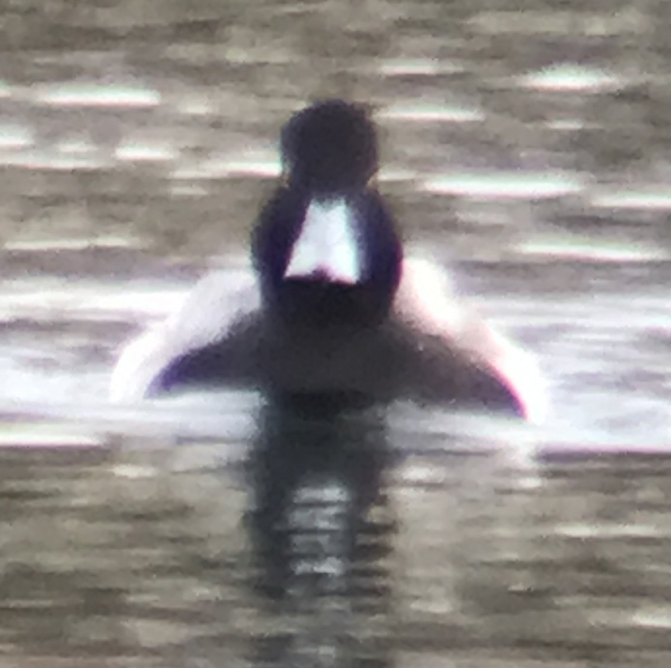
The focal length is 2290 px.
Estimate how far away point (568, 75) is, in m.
1.02
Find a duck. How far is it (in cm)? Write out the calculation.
Location: (331, 300)
Edge pixels: (201, 280), (533, 357)
Size in pixels = √((533 - 201)² + (357 - 280)²) = 341 px
Physical size ≈ 14.0 cm
Distance = focal length × physical size / size in pixels = 2290 × 14.0 / 341 = 94.0 cm
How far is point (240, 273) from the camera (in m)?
0.98
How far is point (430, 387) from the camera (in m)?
0.95
